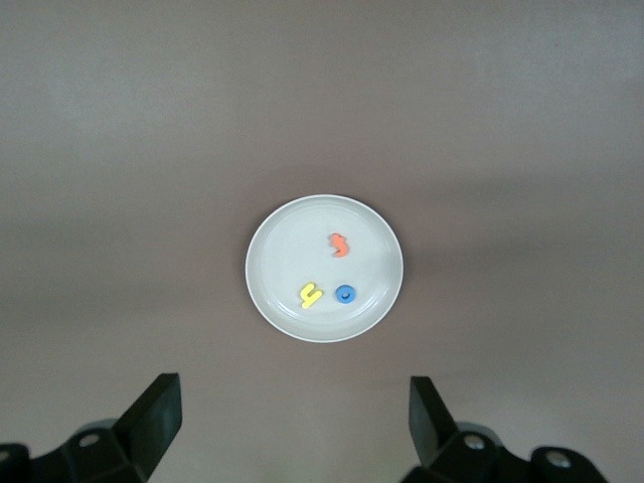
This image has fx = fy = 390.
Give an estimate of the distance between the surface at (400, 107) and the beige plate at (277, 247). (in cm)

Straight-line distance, the surface at (400, 107) to the beige plate at (277, 247): 22.8 cm.

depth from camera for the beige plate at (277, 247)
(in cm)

The estimated depth of the beige plate at (277, 247) from the camera is 49.9 cm.

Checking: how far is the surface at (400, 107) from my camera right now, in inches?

The distance between the lens and the surface at (400, 107) is 18.0 in.

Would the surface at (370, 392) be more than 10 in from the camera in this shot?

Yes

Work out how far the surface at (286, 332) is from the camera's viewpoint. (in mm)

The surface at (286, 332) appears at a camera distance of 515 mm.

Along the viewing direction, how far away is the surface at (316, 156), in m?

Seen from the camera, the surface at (316, 156) lies at a depth of 0.473 m.

